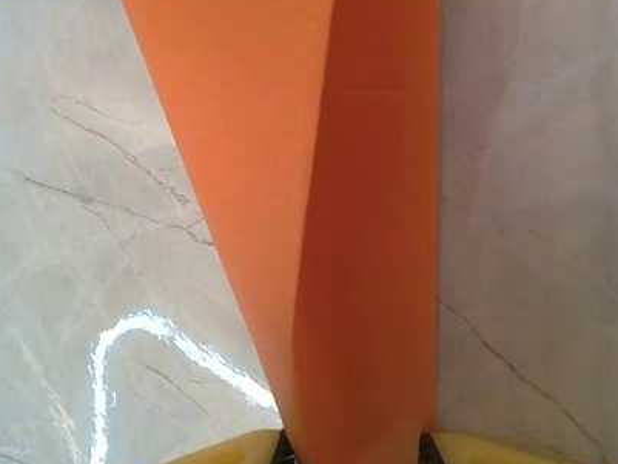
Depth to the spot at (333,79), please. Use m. Estimated at 0.080 m.
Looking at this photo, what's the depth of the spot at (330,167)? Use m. About 0.084 m from the camera.
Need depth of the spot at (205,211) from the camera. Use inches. It's 4.1 in away.
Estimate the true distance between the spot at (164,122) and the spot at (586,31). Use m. ~0.070 m
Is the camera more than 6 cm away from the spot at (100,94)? Yes
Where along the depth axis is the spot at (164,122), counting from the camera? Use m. About 0.107 m from the camera.
